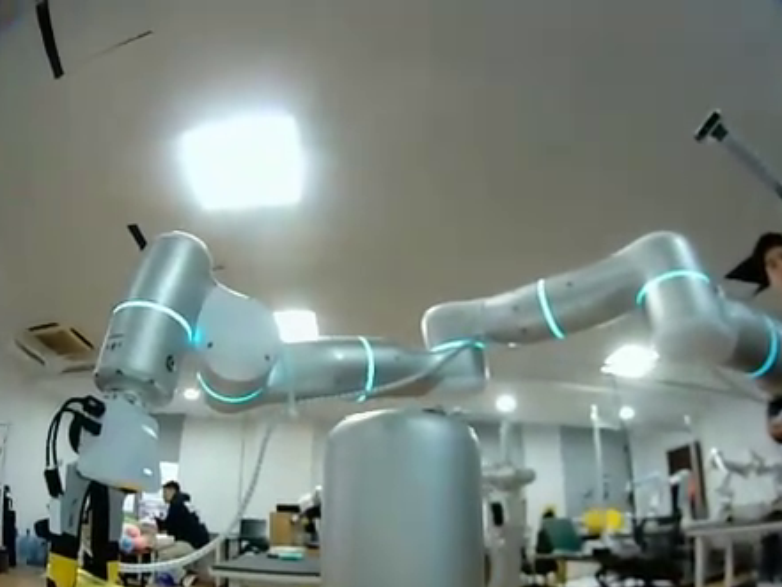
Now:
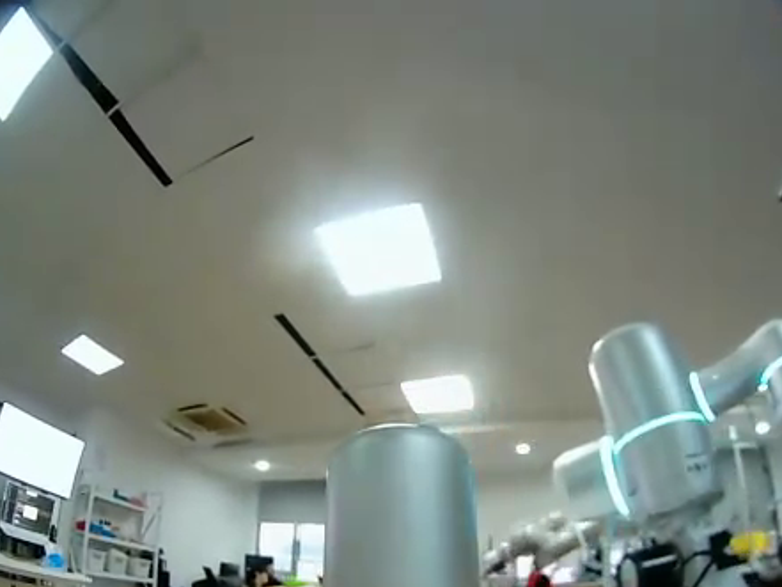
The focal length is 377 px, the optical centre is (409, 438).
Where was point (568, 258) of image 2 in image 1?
[443, 199]
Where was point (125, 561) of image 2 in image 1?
out of view
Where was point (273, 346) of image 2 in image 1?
[124, 261]
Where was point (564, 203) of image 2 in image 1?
[452, 141]
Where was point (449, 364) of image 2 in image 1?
[302, 299]
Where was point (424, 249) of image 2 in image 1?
[290, 162]
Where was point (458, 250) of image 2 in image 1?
[325, 173]
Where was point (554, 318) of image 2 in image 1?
[416, 261]
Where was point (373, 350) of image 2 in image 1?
[222, 273]
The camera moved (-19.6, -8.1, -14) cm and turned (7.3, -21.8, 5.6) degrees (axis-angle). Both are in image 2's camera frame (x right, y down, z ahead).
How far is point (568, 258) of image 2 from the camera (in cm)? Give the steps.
In image 1: (443, 199)
Lens distortion: too large to triangulate
Estimated depth ~ 197.4 cm
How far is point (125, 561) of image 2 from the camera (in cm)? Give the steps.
In image 1: out of view, so can't triangulate
Estimated depth ~ 333.7 cm
